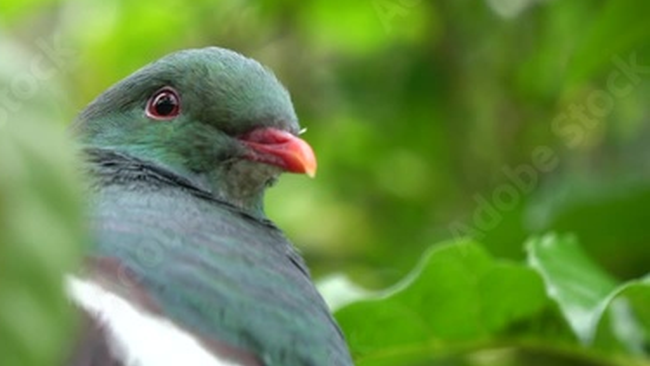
### Compute the depth of the green leaf near (441, 309) in camera coordinates. Use m. Answer in JSON.
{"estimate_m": 0.638}

### Using depth, how far is the green leaf near (441, 309) from the surface at (134, 115) (m)? Answer in JSON.
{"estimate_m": 0.111}

### From the camera, how far is the surface at (460, 259) (m)? Answer in JSON.
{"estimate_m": 0.635}

### Tell me how far into the scene the surface at (155, 113) sits, measured from the camera. Use m. Answer in JSON.
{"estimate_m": 0.651}

### Can you tell if the surface at (134, 115) is more than 1.2 metres away from the camera? Answer in JSON.
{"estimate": false}

